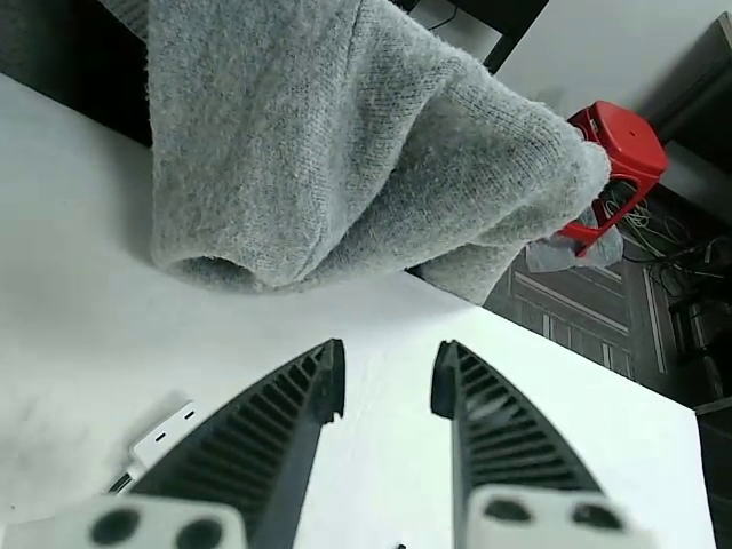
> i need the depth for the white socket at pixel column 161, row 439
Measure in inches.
Somewhere near 14.0 in.
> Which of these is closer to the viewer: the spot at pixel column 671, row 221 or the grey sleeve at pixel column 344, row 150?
The grey sleeve at pixel column 344, row 150 is closer.
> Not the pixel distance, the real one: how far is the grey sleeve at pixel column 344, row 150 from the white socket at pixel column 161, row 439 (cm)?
It's about 23.5 cm.
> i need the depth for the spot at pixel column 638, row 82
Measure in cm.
It's about 165.1 cm away.
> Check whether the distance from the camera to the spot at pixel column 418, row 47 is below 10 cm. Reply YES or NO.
NO
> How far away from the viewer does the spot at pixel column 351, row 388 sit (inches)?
It's 16.9 in away.
